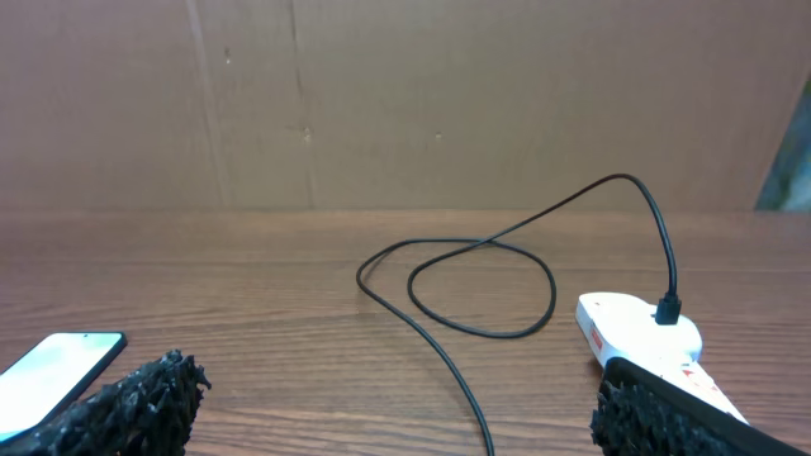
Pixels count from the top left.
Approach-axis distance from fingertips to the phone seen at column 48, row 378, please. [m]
0.174m.
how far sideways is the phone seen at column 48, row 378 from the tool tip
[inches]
11.3in left.
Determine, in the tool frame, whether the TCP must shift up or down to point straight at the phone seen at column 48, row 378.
Down.
